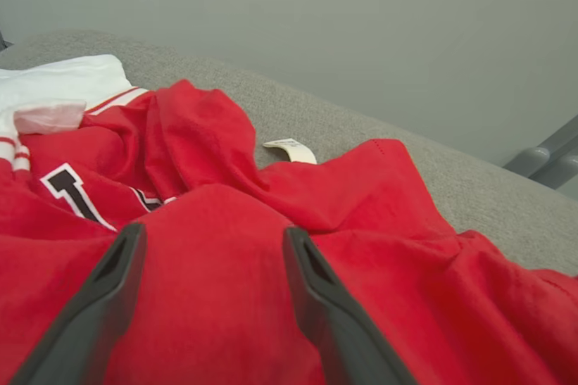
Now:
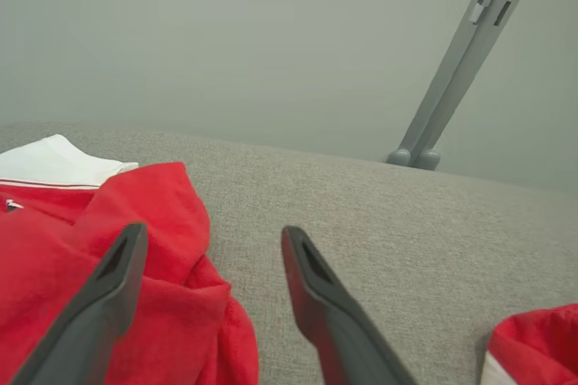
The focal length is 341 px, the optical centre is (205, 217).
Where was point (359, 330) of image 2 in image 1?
on the gripper
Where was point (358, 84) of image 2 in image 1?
[535, 54]
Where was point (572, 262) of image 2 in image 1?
out of view
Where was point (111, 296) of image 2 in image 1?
on the gripper
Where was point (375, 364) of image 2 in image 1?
on the gripper
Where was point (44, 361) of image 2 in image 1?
on the gripper
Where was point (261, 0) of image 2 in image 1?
out of view
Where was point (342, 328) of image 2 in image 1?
on the gripper
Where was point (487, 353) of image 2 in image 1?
out of view
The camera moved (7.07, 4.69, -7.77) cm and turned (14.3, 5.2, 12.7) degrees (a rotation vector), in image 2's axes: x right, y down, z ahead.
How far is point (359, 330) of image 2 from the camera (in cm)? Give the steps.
Match in image 1: it moves with the camera, so can't triangulate
Estimated depth ≈ 7.2 cm
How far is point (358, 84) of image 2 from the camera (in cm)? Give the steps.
Match in image 1: (535, 54)
Lens distortion: too large to triangulate
Estimated depth ≈ 54.4 cm
